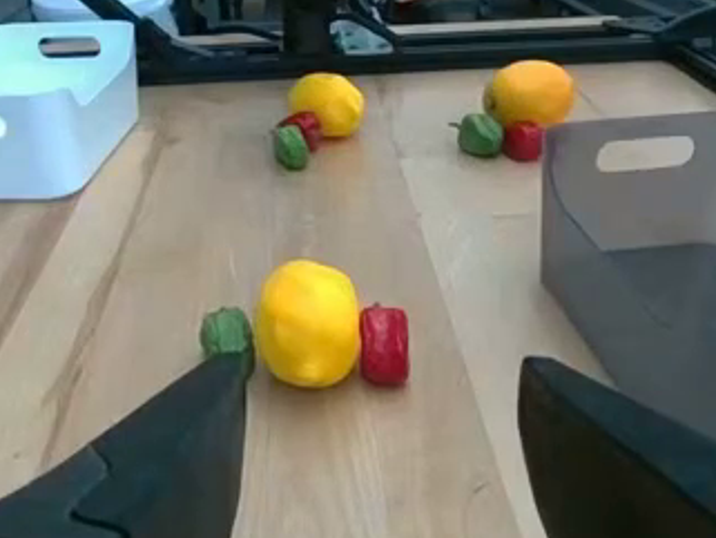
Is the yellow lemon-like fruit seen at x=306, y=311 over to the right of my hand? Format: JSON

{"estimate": false}

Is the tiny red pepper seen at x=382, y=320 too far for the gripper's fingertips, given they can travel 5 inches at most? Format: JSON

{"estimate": true}

